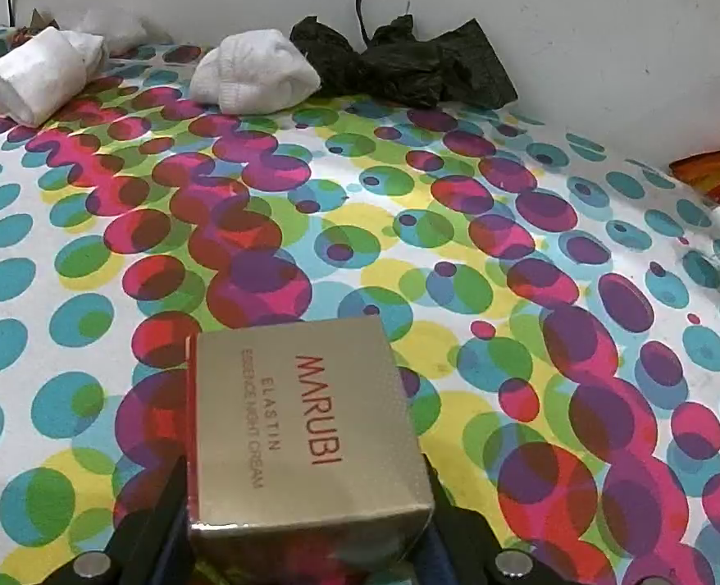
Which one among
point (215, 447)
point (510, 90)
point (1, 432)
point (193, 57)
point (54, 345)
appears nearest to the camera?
point (215, 447)

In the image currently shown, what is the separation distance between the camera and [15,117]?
251 mm

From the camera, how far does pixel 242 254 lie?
18.4 cm

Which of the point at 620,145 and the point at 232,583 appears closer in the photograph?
the point at 232,583

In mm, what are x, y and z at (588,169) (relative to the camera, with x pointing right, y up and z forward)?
(128, 69, 254)

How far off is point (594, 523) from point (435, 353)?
73mm

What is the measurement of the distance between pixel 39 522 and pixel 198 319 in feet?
0.271

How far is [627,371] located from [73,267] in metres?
0.210

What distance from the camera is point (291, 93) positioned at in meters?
0.249

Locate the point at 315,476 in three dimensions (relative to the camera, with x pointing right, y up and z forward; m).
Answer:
(-0.007, -0.032, 0.083)

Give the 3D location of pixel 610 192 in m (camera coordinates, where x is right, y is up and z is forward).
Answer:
(0.134, 0.054, 0.241)

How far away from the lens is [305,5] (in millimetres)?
297

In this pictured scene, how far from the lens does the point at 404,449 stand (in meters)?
0.089

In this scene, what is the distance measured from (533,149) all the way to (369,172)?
101 mm

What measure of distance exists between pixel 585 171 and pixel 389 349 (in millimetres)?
206

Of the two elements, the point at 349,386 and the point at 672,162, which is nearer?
the point at 349,386

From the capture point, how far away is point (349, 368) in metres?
0.099

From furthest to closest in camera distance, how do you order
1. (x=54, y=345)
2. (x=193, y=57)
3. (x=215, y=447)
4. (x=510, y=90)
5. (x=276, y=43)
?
1. (x=193, y=57)
2. (x=510, y=90)
3. (x=276, y=43)
4. (x=54, y=345)
5. (x=215, y=447)

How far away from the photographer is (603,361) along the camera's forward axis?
0.532 feet

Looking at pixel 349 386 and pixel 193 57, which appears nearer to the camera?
pixel 349 386

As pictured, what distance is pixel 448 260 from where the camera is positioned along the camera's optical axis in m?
0.190

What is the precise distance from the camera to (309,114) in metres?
0.266

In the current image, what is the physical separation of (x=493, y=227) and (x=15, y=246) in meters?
0.205
